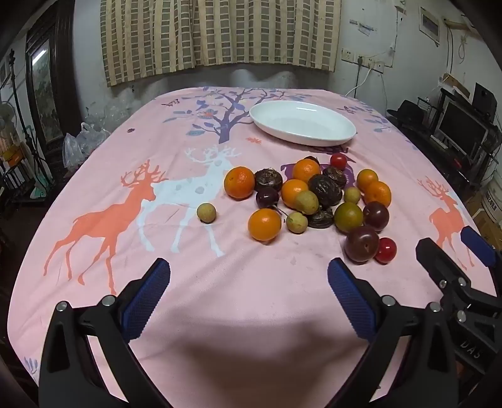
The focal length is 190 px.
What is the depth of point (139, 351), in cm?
12.1
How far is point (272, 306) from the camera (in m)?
0.162
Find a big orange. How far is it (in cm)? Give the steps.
Position in the image: (239, 180)
Opposite edges: (239, 166), (239, 199)
Apparent size = 199 - 166 = 33 px
Actual size ≈ 4.4 cm
Depth = focal length * actual size / apparent size = 190 * 4.4 / 33 = 25.3 cm
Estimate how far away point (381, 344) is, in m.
0.040
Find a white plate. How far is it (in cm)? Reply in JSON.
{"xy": [291, 120], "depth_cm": 44.9}
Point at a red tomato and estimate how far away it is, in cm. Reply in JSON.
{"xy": [387, 248], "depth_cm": 17.6}
